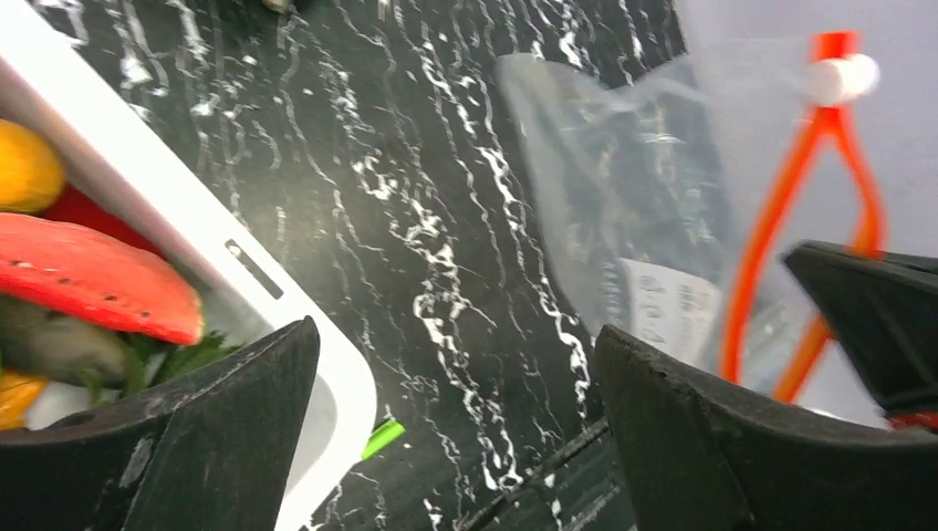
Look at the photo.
How far must the end effector move forward until its tips are level with the watermelon slice near 73,270?
Answer:
Approx. 6.6 centimeters.
Operator check: the watermelon slice near 73,270 left or right of TCP?
Answer:
The answer is left.
